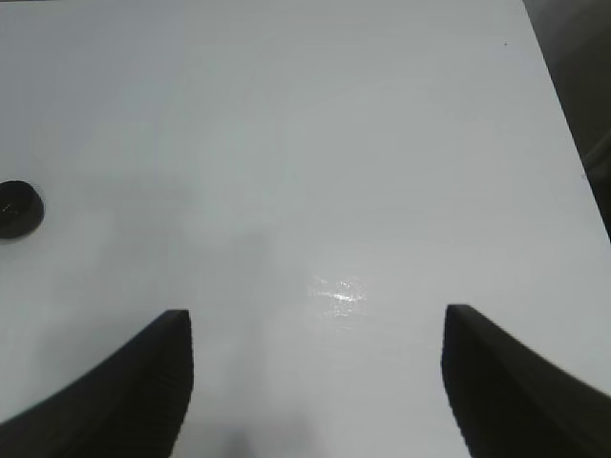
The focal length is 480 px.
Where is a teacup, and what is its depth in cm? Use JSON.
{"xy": [17, 209], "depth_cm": 38.1}
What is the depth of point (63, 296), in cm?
36.5
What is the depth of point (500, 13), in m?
0.60
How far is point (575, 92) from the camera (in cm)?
91.6
